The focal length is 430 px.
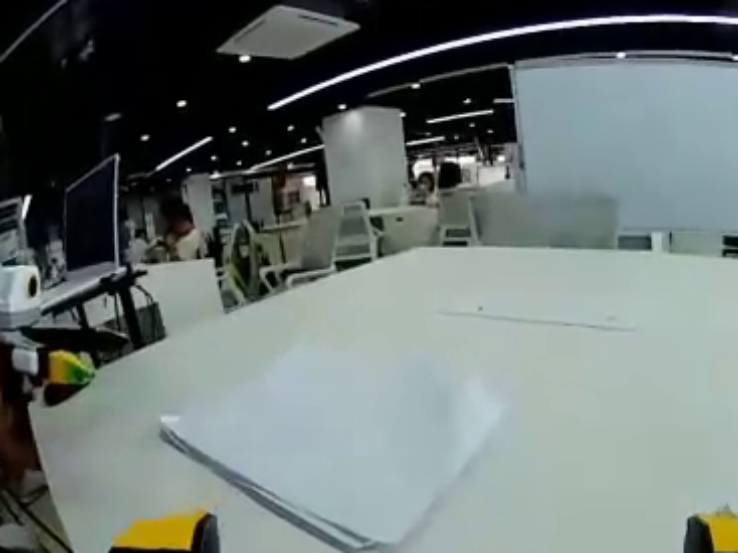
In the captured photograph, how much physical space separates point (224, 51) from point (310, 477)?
3.874 m

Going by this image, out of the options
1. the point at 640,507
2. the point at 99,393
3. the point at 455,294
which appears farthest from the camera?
the point at 455,294

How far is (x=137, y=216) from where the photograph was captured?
18.971 feet

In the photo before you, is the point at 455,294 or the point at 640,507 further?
the point at 455,294

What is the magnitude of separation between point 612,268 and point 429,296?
40.7 centimetres

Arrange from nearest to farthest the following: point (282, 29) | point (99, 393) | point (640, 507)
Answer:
point (640, 507)
point (99, 393)
point (282, 29)

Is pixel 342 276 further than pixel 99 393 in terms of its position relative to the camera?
Yes

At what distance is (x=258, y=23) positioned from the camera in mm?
2864

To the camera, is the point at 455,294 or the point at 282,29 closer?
the point at 455,294

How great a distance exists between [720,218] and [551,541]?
53.16 inches

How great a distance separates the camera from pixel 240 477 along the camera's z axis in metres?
0.287

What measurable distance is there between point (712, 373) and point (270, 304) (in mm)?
799

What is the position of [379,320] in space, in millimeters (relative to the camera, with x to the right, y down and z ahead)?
(15, 68, 653)

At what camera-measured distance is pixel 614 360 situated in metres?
0.385

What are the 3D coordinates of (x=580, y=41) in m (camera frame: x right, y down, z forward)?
(2.263, -2.867, 3.961)

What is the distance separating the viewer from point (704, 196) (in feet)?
3.350

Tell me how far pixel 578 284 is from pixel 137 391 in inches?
29.14

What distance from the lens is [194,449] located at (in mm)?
335

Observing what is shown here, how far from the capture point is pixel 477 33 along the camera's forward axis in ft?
12.452

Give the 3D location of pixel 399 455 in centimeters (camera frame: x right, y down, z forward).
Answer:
(1.9, 13.1, 29.3)

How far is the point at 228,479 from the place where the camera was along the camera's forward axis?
297 mm

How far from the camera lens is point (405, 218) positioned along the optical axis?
3852 mm

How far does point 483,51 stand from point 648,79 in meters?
4.139
